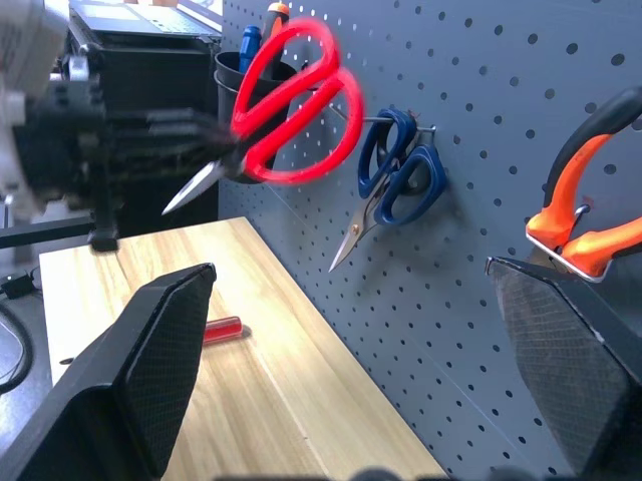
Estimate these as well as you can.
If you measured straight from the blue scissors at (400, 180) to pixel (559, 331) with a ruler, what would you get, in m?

I get 0.22 metres.

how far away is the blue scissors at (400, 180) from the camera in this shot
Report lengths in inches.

It's 11 inches away.

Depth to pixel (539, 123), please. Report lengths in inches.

I'd say 9 inches.

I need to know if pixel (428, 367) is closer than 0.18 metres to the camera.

nope

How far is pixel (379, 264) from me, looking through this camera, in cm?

Estimated at 37 centimetres.

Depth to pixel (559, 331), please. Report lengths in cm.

8 centimetres, roughly.

